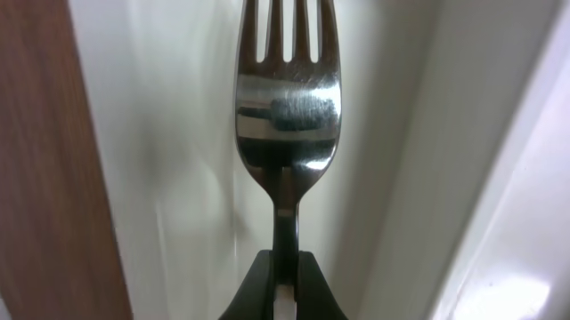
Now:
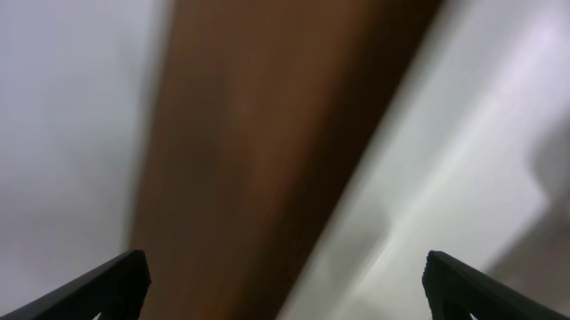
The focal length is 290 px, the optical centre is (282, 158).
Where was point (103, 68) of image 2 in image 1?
out of view
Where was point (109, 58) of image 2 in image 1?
out of view
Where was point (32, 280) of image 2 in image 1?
out of view
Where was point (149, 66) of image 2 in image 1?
out of view
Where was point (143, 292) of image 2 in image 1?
on the gripper
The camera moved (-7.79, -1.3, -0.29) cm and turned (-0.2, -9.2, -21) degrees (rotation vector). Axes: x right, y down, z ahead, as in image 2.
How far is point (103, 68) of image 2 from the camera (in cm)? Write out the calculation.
Match in image 1: out of view, so can't triangulate
Estimated depth ≈ 20.9 cm
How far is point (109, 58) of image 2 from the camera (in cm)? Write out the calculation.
Match in image 1: out of view, so can't triangulate
Estimated depth ≈ 20.8 cm
